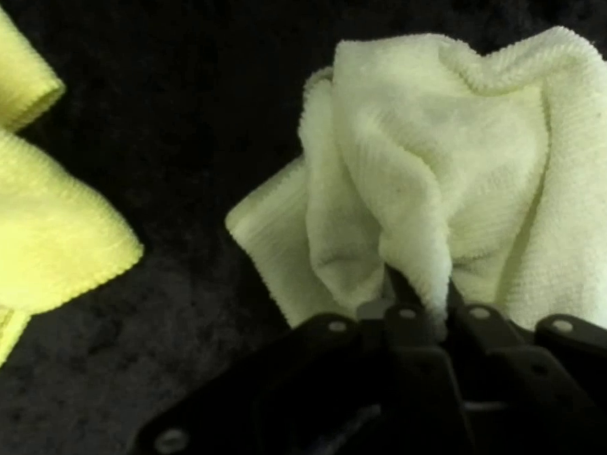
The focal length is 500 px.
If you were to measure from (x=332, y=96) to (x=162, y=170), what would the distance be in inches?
2.71

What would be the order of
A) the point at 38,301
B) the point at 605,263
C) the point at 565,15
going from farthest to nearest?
the point at 565,15 → the point at 38,301 → the point at 605,263

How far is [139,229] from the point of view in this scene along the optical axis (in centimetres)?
19.0

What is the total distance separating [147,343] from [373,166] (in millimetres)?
115

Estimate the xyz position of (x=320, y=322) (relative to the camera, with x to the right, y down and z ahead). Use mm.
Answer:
(4, 23, 121)

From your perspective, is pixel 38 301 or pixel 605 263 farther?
pixel 38 301

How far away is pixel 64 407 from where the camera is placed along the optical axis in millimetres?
199

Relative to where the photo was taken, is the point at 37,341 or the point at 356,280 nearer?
the point at 356,280

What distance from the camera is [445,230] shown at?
14.8cm

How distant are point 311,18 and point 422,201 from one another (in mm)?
84

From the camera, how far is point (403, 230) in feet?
0.482

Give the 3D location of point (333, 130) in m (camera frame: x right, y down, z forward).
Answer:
(0.010, -0.032, 0.163)

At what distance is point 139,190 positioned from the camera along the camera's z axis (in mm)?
187

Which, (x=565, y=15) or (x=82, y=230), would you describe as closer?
(x=82, y=230)

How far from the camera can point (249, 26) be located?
0.179m

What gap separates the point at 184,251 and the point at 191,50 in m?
0.074

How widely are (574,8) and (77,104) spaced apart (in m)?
0.191

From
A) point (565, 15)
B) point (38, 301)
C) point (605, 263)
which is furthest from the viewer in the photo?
point (565, 15)

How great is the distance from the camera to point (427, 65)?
158mm

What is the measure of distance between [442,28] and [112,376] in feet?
0.608

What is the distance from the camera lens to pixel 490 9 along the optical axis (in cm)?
18.8

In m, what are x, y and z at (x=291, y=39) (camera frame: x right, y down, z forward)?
(-0.004, -0.068, 0.181)

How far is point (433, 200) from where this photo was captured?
14.5 cm
